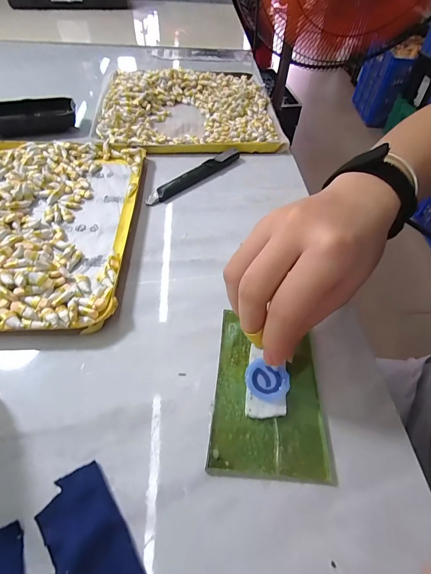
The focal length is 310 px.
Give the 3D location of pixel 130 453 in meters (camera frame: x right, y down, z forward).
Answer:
(-0.049, 0.095, 0.178)

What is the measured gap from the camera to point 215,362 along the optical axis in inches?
8.42

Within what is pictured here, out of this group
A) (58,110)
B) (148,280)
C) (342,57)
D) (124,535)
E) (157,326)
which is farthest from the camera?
(342,57)

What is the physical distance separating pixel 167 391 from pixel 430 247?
56.72 inches

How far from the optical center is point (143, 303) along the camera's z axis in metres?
0.241

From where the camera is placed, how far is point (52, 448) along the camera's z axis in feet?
0.586

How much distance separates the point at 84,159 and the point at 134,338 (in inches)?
9.29

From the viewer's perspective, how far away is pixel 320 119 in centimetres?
169.0

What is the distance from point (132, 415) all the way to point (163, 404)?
1.9cm

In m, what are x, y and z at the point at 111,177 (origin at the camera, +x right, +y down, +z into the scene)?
(-0.113, -0.119, 0.332)

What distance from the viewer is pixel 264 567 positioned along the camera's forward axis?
0.152 m

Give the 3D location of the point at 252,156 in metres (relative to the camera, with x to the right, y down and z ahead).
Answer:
(0.046, -0.161, 0.377)

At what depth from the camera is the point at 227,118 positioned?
414 millimetres

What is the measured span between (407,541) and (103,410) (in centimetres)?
17.8

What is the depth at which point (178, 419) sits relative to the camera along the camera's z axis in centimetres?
19.1

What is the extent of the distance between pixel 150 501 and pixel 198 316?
118 mm

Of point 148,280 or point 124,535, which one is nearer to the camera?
point 124,535

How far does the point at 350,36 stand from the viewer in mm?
618

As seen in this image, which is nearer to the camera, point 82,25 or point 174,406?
point 174,406

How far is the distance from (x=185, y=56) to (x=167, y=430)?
0.644m

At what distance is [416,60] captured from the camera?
1.633 m

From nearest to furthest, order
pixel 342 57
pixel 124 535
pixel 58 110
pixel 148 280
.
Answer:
pixel 124 535
pixel 148 280
pixel 58 110
pixel 342 57

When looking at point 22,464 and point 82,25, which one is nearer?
point 22,464
